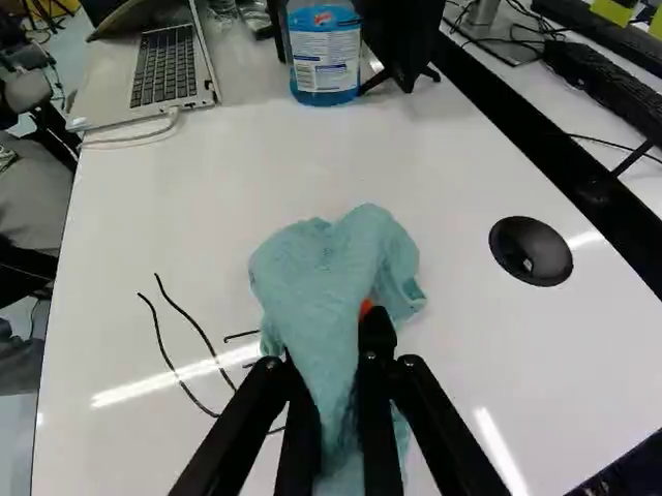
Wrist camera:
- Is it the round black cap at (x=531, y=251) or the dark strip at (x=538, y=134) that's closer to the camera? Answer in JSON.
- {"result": "round black cap"}
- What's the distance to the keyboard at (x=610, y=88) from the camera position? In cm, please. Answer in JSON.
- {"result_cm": 38.0}
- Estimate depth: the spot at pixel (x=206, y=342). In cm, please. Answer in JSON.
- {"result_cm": 22.6}
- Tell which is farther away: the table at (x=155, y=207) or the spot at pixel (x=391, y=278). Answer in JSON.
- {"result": "table at (x=155, y=207)"}
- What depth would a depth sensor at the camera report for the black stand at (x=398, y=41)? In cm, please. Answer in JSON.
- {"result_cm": 32.3}
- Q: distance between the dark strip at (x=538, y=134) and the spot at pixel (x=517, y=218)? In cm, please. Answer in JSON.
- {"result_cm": 20.7}
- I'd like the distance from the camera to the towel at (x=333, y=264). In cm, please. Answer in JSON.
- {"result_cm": 15.6}
